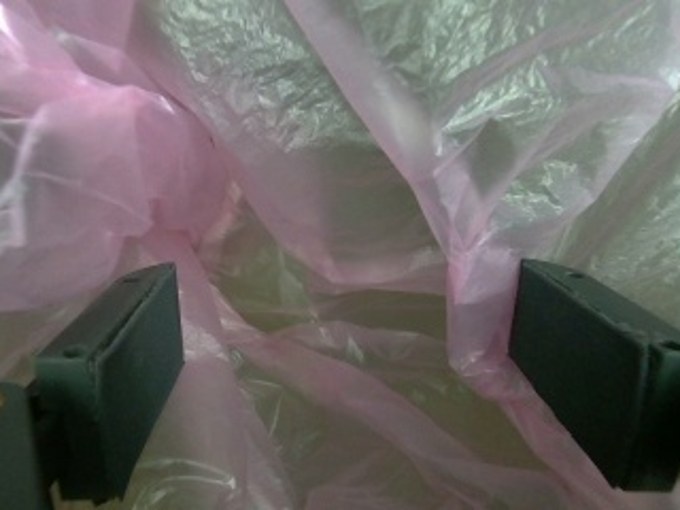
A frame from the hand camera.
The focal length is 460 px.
Give me the depth of the pink bag @ (x=307, y=181). [inches] 4.0 in from the camera.
Give me the depth of the surface at (x=258, y=283). [inches] 6.1 in from the camera.
Give me the depth of the surface at (x=307, y=164). [inches] 3.8 in from the camera.
Give me the depth of the surface at (x=536, y=109). [inches] 3.3 in from the camera.
Give me the depth of the surface at (x=453, y=181). [inches] 3.3 in from the camera.
Give me the depth of the surface at (x=79, y=177). [inches] 2.8 in from the camera.
Does the surface at (x=103, y=183) fall at a range of less than 5 in from the camera? Yes or no? yes
Could you estimate how far the surface at (x=404, y=134) is from the camera in inches? About 3.2 in from the camera.
